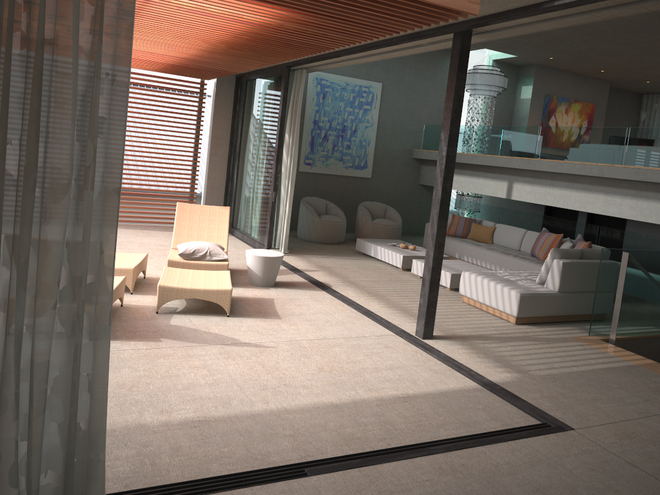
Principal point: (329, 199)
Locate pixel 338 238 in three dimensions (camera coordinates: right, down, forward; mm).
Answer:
(150, 714, 10577)

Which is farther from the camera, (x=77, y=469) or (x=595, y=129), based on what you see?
(x=595, y=129)

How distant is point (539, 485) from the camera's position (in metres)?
3.12

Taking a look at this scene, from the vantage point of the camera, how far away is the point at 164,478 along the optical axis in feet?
9.29

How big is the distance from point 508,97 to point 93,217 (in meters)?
13.0

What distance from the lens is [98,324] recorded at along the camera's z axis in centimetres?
224

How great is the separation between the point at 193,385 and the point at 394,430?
140 cm

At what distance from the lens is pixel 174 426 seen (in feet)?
11.0

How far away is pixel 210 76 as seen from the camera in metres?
9.89

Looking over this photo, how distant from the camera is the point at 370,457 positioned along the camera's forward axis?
10.5 ft

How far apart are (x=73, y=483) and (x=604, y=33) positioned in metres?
10.5

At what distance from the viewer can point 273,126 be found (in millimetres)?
8968

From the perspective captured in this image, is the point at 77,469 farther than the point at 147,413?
No

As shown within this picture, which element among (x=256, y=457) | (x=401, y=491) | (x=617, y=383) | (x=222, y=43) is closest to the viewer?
(x=401, y=491)

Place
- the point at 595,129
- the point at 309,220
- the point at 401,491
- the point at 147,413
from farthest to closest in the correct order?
the point at 309,220, the point at 595,129, the point at 147,413, the point at 401,491

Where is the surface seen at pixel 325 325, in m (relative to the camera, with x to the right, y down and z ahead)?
(-0.05, 1.24, 5.62)

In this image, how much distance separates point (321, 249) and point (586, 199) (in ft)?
14.3

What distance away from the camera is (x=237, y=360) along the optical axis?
14.7 ft

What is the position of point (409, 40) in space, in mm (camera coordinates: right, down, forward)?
(817, -1630, 5847)

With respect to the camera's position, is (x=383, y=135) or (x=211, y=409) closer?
(x=211, y=409)

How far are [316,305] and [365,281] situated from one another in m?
1.50

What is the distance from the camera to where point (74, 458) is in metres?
2.27

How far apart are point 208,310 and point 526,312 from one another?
3466 millimetres
